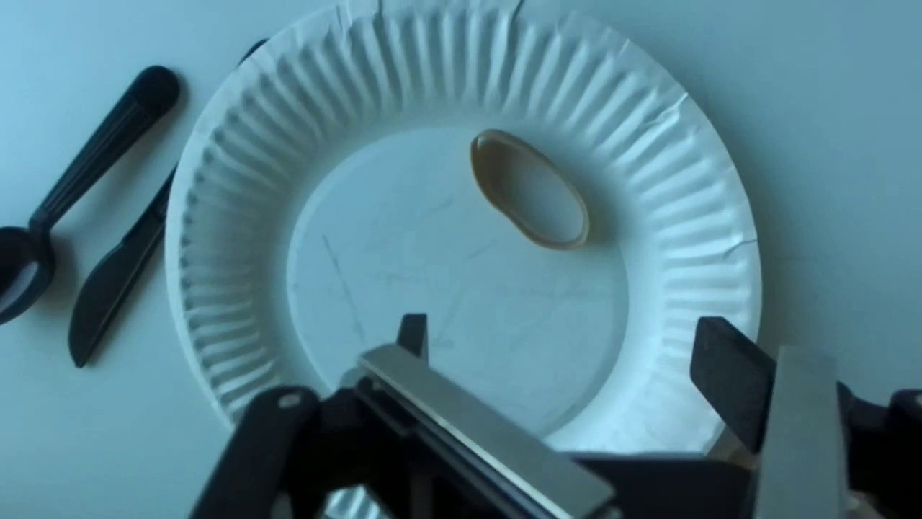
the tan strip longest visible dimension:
5.7 cm
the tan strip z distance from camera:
20.0 cm
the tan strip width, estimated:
2.6 cm
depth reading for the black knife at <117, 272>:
24.1 cm
